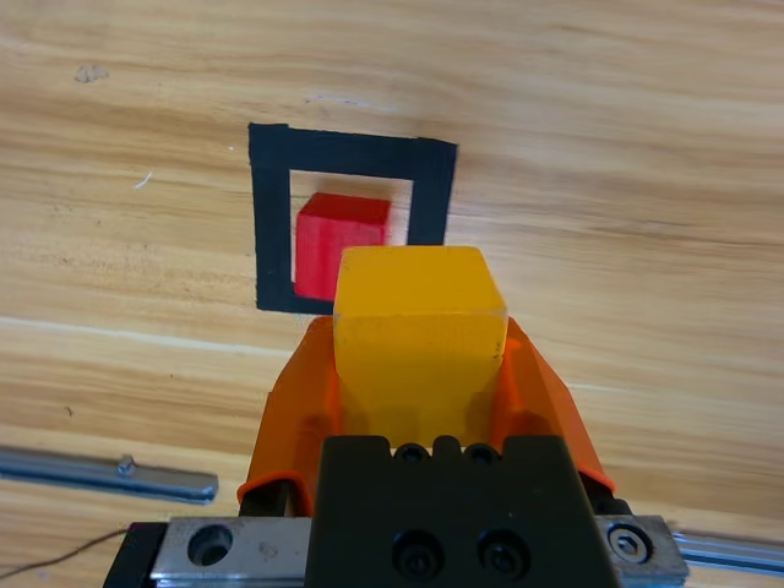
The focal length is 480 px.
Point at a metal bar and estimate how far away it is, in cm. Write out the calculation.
Location: (120, 477)
Edge pixels: (106, 491), (110, 459)
Apparent span = √((110 − 106)² + (491 − 459)²) = 32 px
True span ≈ 2.2 cm
Depth = focal length × true span ÷ apparent span = 480 × 2.2 ÷ 32 = 33.0 cm
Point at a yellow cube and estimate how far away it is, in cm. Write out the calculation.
Location: (420, 311)
Edge pixels: (335, 346), (502, 346)
Apparent span = 502 − 335 = 167 px
True span ≈ 4.0 cm
Depth = focal length × true span ÷ apparent span = 480 × 4.0 ÷ 167 = 11.5 cm
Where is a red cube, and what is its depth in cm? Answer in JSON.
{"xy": [333, 223], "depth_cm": 20.7}
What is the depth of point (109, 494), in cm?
36.5
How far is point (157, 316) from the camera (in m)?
0.288
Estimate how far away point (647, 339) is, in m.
0.269
